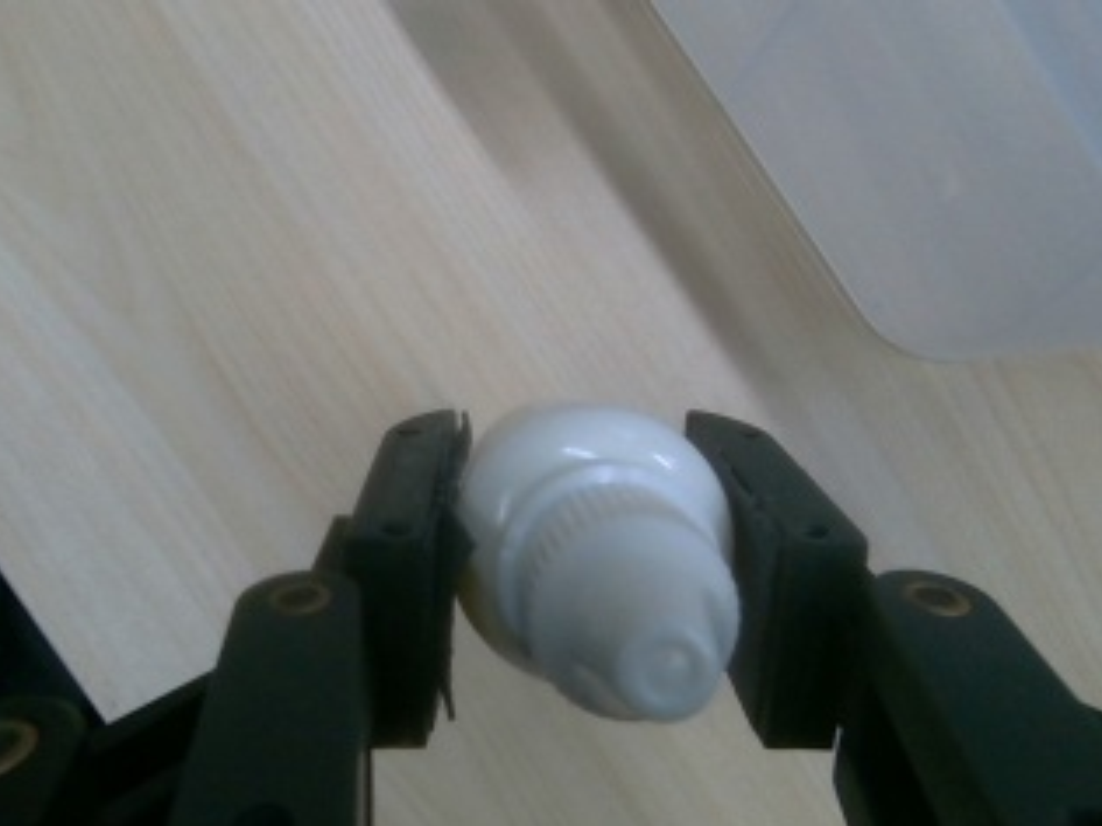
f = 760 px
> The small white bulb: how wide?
1.1 inches
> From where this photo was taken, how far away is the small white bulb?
2.8 inches
